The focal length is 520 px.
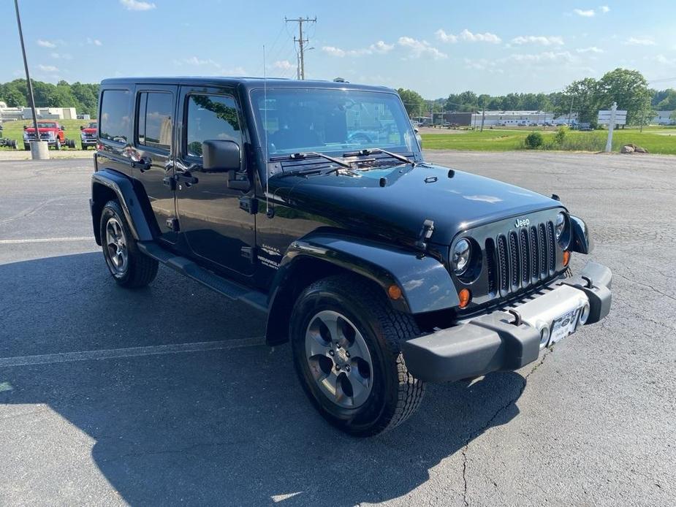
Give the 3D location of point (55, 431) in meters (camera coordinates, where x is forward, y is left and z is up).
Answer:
(3.01, 1.65, -1.04)

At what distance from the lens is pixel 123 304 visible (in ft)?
16.5

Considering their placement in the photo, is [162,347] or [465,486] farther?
[162,347]

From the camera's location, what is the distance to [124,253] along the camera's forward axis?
5305 millimetres

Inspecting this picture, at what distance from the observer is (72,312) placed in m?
4.79

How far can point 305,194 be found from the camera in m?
3.21

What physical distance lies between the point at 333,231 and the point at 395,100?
2.02 metres

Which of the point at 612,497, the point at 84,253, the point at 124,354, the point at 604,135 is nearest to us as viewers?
the point at 612,497

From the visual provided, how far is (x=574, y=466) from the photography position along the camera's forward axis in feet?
8.95

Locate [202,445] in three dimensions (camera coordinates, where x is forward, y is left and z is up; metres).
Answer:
(2.90, 0.76, -1.08)

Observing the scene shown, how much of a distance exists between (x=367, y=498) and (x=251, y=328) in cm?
225

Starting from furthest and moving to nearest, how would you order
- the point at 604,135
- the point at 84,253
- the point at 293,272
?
the point at 604,135
the point at 84,253
the point at 293,272

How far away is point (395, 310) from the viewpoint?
2656 mm

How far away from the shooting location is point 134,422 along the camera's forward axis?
310 centimetres

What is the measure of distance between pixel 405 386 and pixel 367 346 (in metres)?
0.28

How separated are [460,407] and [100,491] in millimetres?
2088

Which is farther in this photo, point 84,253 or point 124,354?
point 84,253

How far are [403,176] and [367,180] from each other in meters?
0.32

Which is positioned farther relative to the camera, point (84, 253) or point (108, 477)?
point (84, 253)

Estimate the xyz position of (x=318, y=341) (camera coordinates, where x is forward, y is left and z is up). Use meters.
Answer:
(3.04, 0.11, -0.52)

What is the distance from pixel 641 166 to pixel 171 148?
61.8 feet

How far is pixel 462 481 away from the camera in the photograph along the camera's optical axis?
8.61 feet

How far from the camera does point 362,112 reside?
4.15 meters
